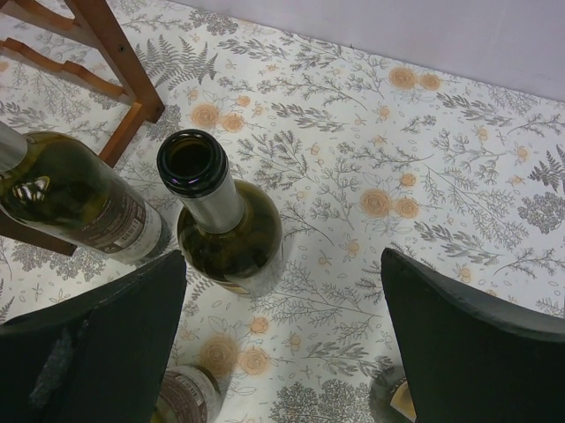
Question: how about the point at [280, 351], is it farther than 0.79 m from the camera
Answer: No

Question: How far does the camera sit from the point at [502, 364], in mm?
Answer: 66 mm

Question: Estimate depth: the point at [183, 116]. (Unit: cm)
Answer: 48.4 cm

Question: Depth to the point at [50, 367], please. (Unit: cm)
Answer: 6.5 cm

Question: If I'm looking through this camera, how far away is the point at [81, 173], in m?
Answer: 0.250 m

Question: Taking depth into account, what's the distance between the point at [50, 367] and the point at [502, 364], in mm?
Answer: 87 mm

